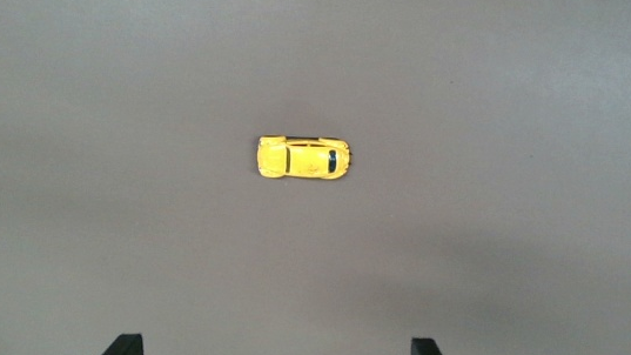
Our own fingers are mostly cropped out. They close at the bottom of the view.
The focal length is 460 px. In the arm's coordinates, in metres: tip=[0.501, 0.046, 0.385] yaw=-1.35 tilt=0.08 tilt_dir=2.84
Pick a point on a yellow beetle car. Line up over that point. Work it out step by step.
Yellow beetle car: pixel (301, 156)
Where the gripper would land: (311, 175)
Error right in the picture ≈ -0.010 m
Error up in the picture ≈ 0.022 m
Picture right, in the arm's axes = (cos(yaw), sin(yaw)) = (cos(-1.35), sin(-1.35)) = (0.219, -0.976)
Picture up, in the arm's axes = (-sin(yaw), cos(yaw)) = (0.976, 0.219)
Move = error right × picture right + error up × picture up = -0.010 × (0.219, -0.976) + 0.022 × (0.976, 0.219) = (0.019, 0.015) m
New position = tip + move = (0.501, 0.046) + (0.019, 0.015) = (0.520, 0.061) m
Length of the move = √(0.019² + 0.015²) = 0.024 m
Lined up before moving (within 0.02 m)? 0.024 ≥ 0.02, so no
